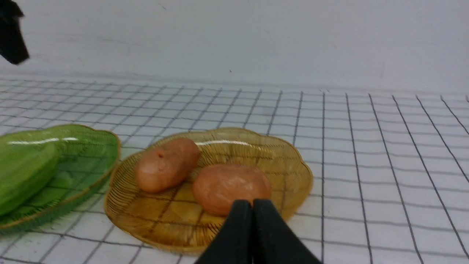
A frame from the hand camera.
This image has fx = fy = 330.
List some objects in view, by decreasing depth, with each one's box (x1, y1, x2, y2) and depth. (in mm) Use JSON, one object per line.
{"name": "green oval plate", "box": [0, 124, 121, 236], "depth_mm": 528}
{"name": "green vegetable", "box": [0, 143, 60, 216], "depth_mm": 434}
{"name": "brown potato", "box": [135, 138, 200, 193], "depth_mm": 417}
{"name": "brown oval plate", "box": [104, 128, 313, 254], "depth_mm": 401}
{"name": "brown potato", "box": [192, 164, 271, 216], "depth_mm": 370}

